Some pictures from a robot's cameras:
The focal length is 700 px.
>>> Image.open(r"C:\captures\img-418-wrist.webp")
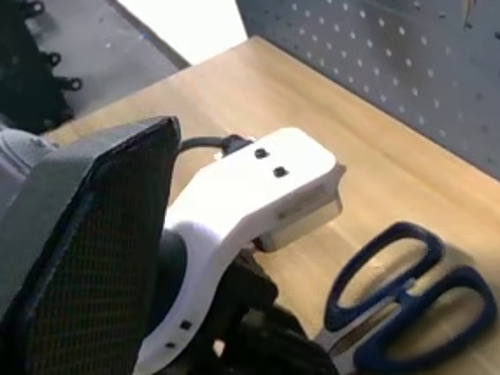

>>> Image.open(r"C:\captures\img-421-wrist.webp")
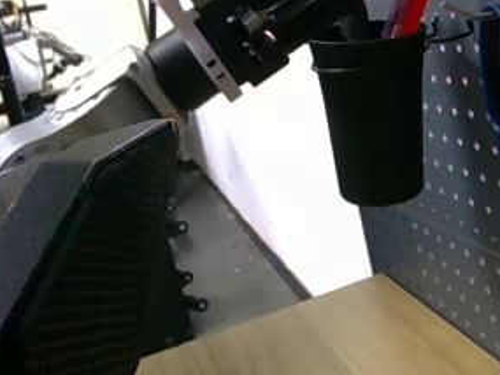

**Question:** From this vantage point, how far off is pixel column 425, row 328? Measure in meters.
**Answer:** 0.645 metres

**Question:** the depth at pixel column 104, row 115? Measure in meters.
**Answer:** 0.373 metres

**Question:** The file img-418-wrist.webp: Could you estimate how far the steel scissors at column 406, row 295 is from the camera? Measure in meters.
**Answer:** 0.384 metres

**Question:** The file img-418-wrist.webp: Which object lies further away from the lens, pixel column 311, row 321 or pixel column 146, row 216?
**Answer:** pixel column 311, row 321

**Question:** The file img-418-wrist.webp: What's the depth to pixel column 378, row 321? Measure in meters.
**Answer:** 0.383 metres

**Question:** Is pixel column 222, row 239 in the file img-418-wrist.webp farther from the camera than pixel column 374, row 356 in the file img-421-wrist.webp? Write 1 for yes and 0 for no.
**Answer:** 0

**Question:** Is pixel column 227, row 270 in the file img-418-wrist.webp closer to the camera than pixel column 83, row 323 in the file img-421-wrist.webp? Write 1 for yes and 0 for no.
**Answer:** 0

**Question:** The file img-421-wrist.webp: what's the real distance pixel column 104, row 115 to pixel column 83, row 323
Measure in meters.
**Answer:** 0.309 metres

